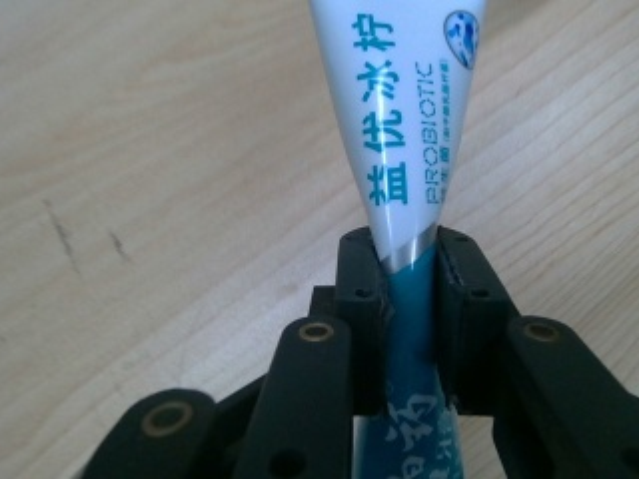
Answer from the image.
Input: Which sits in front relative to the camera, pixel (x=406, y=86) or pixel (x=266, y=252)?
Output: pixel (x=406, y=86)
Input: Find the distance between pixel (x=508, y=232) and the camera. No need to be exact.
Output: approximately 17 cm
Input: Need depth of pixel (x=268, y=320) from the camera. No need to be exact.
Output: approximately 18 cm
